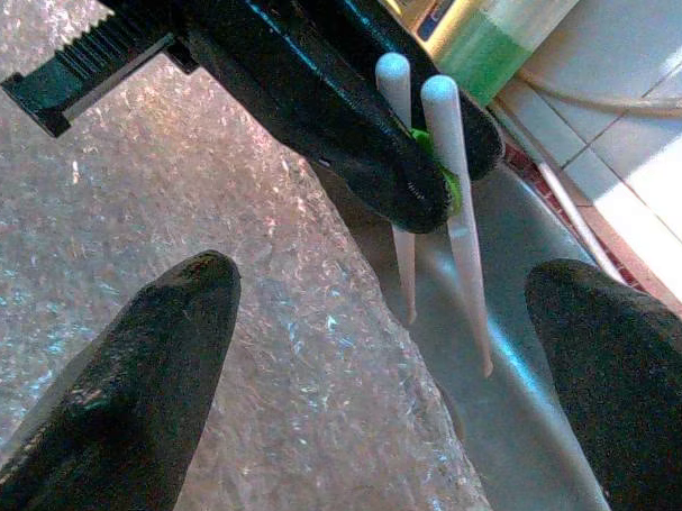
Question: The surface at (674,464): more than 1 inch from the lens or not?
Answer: Yes.

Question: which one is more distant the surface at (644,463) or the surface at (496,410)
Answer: The surface at (496,410).

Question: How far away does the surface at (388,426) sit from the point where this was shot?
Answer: About 5.3 inches.

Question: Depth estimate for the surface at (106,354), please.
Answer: About 2.4 inches.

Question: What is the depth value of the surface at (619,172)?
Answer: About 18.4 inches.

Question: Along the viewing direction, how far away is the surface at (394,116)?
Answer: About 3.6 inches.

